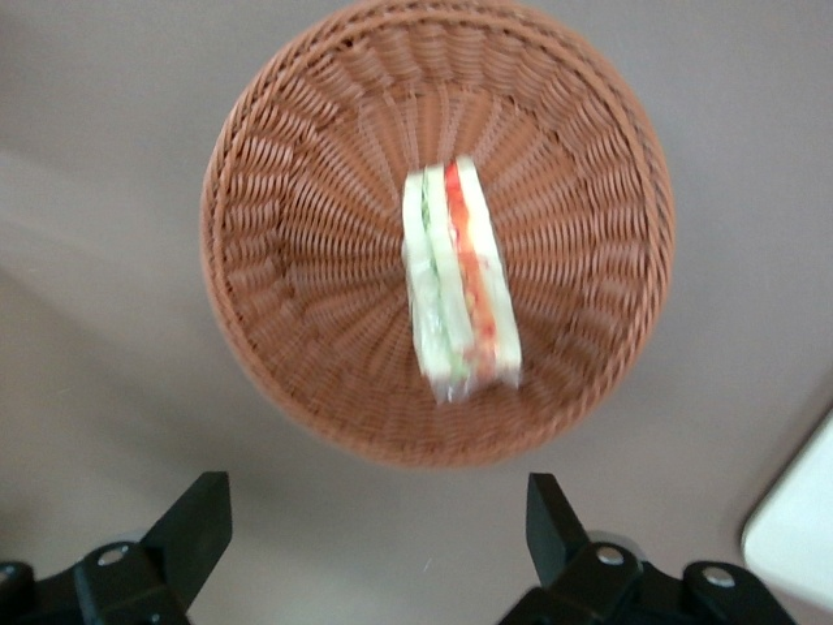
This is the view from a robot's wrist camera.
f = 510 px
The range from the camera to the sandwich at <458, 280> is 27.0 centimeters.
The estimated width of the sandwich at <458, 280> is 5.3 centimeters.
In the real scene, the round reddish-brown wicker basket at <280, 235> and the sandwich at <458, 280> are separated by 15.8 centimeters, point to point.
